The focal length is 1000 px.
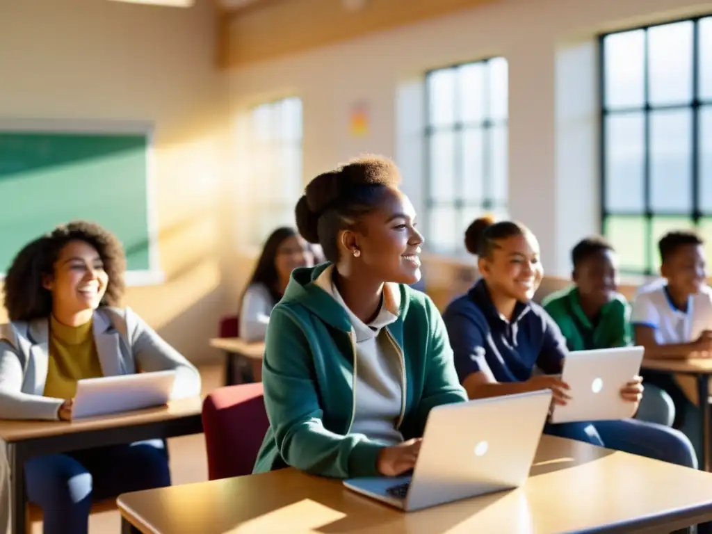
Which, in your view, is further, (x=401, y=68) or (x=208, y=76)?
(x=208, y=76)

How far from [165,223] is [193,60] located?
1.46 meters

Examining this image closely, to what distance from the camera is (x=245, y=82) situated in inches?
349

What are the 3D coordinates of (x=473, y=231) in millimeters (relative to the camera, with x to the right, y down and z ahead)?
(522, -156, 4465)

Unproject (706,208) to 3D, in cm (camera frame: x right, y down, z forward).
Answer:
(181, -30, 518)

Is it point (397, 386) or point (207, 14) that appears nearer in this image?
point (397, 386)

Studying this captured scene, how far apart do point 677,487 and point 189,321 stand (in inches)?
290

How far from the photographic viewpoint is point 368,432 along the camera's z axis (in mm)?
2250

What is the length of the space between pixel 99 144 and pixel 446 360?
6.50 metres

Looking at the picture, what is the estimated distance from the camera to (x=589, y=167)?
5.77m

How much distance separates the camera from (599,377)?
8.79 ft

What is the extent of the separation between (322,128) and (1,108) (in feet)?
8.25

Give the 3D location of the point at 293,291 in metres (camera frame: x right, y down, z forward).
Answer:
(-0.14, 0.06, 2.27)

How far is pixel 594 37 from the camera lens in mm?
5688

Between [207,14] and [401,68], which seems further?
[207,14]

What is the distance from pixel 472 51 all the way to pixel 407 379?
169 inches

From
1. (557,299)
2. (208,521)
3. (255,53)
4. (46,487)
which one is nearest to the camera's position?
(208,521)

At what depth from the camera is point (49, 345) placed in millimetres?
3299

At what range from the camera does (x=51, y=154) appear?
316 inches

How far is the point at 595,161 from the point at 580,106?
33cm

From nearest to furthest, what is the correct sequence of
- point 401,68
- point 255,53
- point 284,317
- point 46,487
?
point 284,317 → point 46,487 → point 401,68 → point 255,53

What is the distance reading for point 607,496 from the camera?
6.24 feet

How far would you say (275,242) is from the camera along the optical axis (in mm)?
5387
